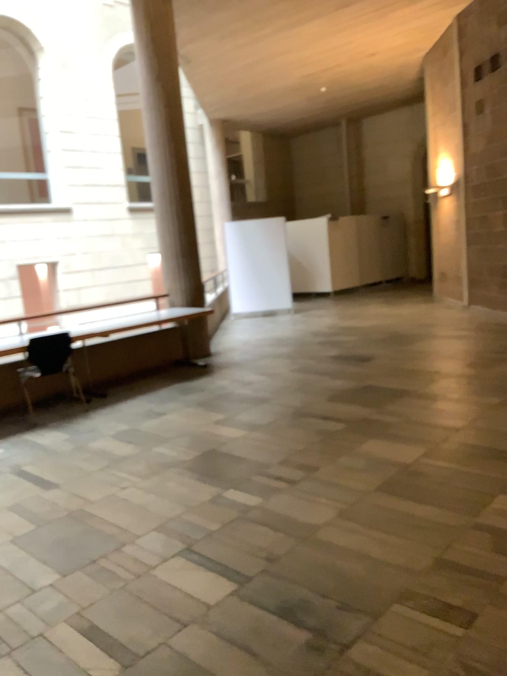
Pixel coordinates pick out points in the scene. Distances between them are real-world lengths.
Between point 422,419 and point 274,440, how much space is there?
1.16 m

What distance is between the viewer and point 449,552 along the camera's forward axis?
2.61m

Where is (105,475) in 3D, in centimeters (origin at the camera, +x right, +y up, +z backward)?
(-101, -95, -388)

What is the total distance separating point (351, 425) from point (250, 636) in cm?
243

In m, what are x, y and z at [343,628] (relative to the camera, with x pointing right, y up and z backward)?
(0.34, -1.11, -2.16)

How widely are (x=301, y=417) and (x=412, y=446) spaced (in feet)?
3.54

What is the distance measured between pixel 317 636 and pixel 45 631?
1105mm

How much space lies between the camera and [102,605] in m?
2.45

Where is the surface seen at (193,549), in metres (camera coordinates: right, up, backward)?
(-0.31, -1.06, -2.83)

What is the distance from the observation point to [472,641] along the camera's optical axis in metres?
2.05

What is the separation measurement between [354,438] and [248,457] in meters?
0.79

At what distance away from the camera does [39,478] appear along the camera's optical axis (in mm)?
3941

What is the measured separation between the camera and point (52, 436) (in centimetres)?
485

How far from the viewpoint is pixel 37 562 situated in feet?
9.36

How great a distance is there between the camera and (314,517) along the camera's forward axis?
3051 mm

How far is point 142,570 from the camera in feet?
8.81

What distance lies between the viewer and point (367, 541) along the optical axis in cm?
276
